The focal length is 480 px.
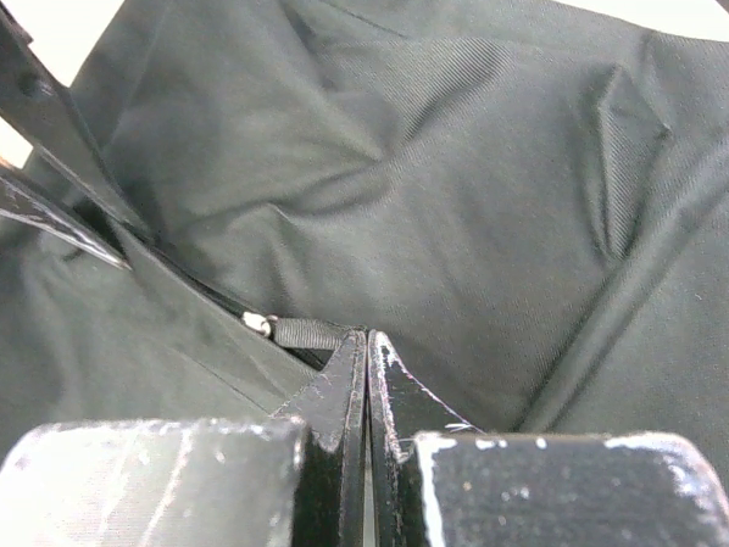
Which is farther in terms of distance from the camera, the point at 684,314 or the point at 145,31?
the point at 145,31

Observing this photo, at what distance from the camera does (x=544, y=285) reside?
0.18 m

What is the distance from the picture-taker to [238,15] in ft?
0.74

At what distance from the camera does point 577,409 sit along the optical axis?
0.17 m

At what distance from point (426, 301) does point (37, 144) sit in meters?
0.15

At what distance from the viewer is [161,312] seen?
0.730 feet

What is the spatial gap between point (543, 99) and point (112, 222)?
0.19m

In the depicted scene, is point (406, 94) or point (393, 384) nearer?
point (393, 384)

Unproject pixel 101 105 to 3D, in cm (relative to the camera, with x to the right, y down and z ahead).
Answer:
(-13.4, -8.6, 24.6)

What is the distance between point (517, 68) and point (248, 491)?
19.8cm

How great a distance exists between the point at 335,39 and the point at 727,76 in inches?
6.33

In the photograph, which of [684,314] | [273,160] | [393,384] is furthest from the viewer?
[273,160]

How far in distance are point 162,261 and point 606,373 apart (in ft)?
0.61

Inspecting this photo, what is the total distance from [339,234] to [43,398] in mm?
179

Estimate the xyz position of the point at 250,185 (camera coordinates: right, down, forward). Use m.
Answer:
(-0.051, -0.039, 0.215)

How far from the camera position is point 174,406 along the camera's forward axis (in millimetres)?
220

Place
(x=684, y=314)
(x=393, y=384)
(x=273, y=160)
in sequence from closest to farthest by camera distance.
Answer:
(x=393, y=384), (x=684, y=314), (x=273, y=160)

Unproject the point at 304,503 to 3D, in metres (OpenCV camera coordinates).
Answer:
(-0.005, 0.018, 0.037)

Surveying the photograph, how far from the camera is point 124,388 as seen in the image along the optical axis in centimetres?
23.1

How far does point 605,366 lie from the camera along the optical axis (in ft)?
0.54

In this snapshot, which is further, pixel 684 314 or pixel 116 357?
pixel 116 357

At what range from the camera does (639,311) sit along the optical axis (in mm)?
165

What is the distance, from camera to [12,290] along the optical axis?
0.24 metres
